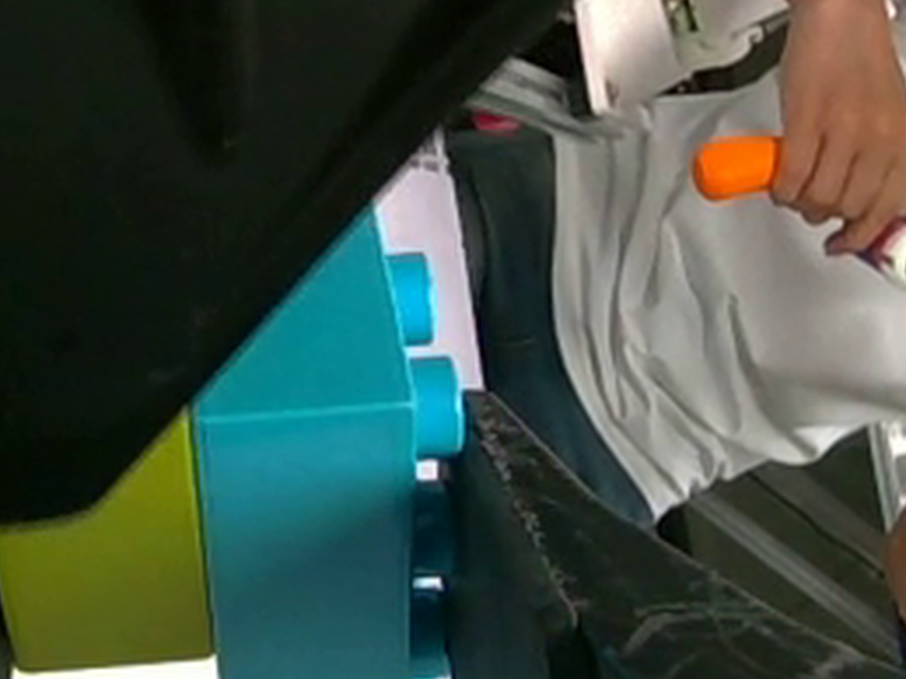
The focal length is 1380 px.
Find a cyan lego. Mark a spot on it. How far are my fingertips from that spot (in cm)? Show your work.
Where the fingertips would meet: at (235, 416), depth ≈ 14.9 cm
Cyan lego: at (316, 432), depth ≈ 11.7 cm
Forward = object depth - fingertip depth = 11.7 - 14.9 = -3.2 cm
Right of the fingertips ≈ 0.8 cm
Down from the fingertips ≈ -0.2 cm
Distance = √(forward² + right² + down²) = √((-3.2)² + 0.8² + (-0.2)²) = 3.3 cm
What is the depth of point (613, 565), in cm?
9.3
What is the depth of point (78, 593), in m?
0.126
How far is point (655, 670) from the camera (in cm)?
7.2
